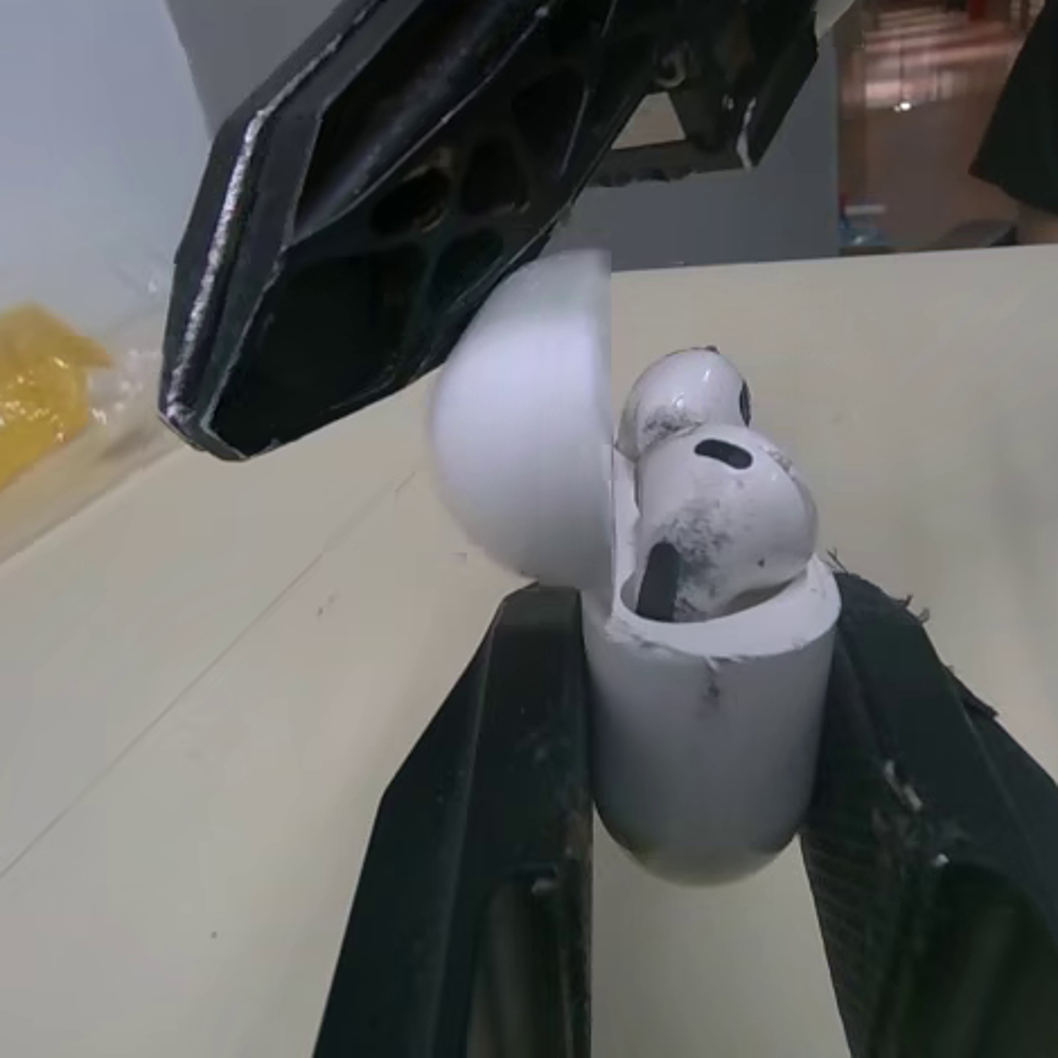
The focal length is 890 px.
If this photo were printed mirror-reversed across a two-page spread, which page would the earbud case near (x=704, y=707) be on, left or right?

Left

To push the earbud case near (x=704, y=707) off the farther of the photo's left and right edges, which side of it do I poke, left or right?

Right

